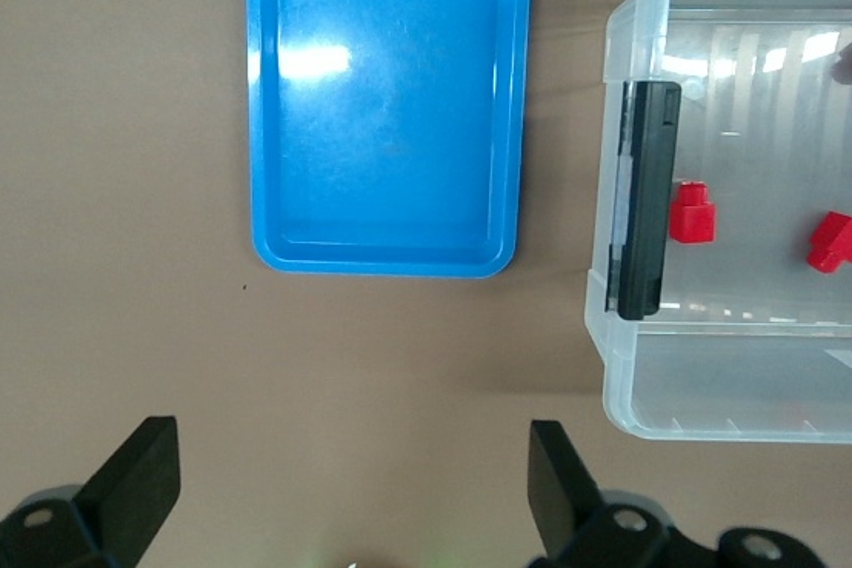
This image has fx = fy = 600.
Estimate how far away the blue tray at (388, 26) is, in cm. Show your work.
True size ≈ 26.1 cm
Edge pixels: (249, 100), (522, 100)
Size in the image = 522 - 249 = 273 px
Distance from the camera = focal length × true size / size in the image = 600 × 26.1 / 273 = 57.4 cm
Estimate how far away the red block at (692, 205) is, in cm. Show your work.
True size ≈ 6.0 cm
Edge pixels: (692, 182), (692, 243)
Size in the image = 243 - 182 = 61 px
Distance from the camera = focal length × true size / size in the image = 600 × 6.0 / 61 = 59.0 cm
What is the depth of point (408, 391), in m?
0.657
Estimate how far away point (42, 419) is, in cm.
68.1
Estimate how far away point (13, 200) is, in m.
0.628
